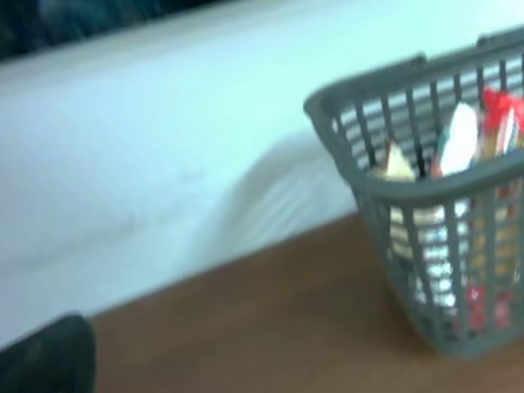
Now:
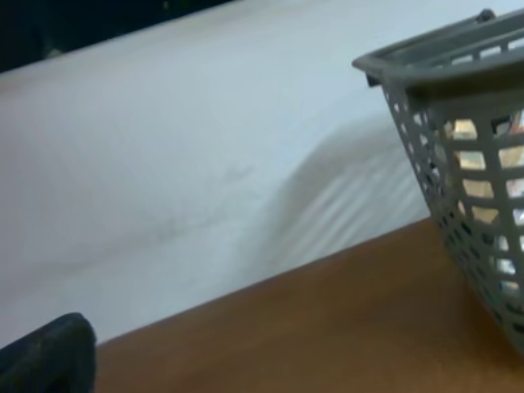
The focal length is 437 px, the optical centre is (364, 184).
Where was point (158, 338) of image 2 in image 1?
[123, 321]
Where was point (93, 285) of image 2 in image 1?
[55, 275]
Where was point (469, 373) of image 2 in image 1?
[391, 358]
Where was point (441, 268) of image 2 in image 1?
[373, 263]
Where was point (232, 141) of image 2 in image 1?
[187, 147]
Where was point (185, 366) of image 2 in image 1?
[154, 349]
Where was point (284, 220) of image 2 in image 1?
[236, 214]
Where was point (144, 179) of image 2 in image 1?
[102, 182]
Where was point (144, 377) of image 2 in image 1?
[116, 358]
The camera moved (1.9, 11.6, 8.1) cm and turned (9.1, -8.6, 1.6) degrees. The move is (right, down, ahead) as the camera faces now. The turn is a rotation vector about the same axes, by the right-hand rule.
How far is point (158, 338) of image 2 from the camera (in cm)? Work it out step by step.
In image 1: (123, 321)
Lens distortion: small
With the camera's turn undone = (123, 321) rotated by (-9.1, 8.6, -1.6) degrees = (195, 395)
Shift in y = 395 - 338 = 57 px
Pixels from centre = 395 - 184 = 211 px
Depth = (focal length · move down - pixels from centre · move ahead) / shift = (437 · 11.6 - 211 · 8.1) / 57 = (5069.2 - 1709.1) / 57 = 3360.1 / 57 = 58.9 cm
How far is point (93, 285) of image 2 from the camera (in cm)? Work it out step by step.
In image 1: (55, 275)
Lens distortion: small
With the camera's turn undone = (55, 275) rotated by (-9.1, 8.6, -1.6) degrees = (137, 346)
Shift in y = 346 - 285 = 61 px
Pixels from centre = 346 - 184 = 162 px
Depth = (focal length · move down - pixels from centre · move ahead) / shift = (437 · 11.6 - 162 · 8.1) / 61 = (5069.2 - 1312.2) / 61 = 3757 / 61 = 61.6 cm
